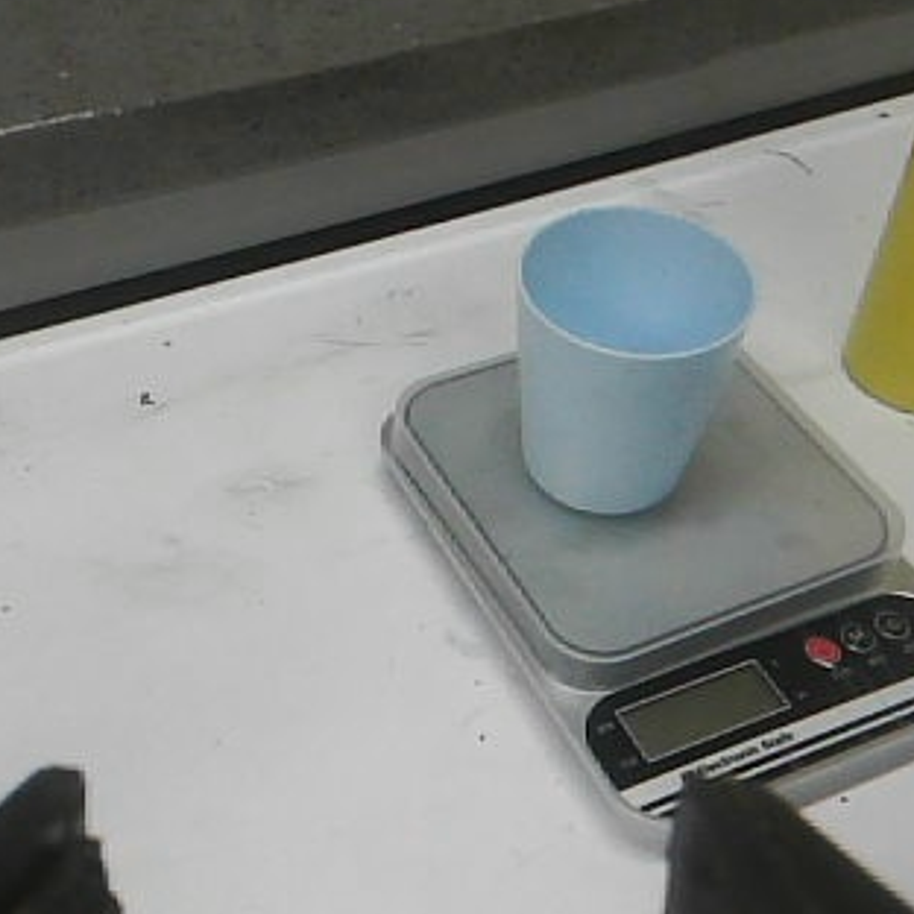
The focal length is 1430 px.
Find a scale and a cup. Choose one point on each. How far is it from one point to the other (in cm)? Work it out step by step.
Scale: pixel (745, 625), depth ~ 47.4 cm
Cup: pixel (634, 294), depth ~ 48.0 cm
Gap in the image plane ~ 11.6 cm
Depth gap = 48.0 - 47.4 = 0.6 cm
Distance = sqrt(gap in the image plane**2 + depth gap**2) = sqrt(11.6**2 + 0.6**2) = 11.6 cm
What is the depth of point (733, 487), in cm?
50.5
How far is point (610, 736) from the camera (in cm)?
45.0
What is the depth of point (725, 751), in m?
0.448
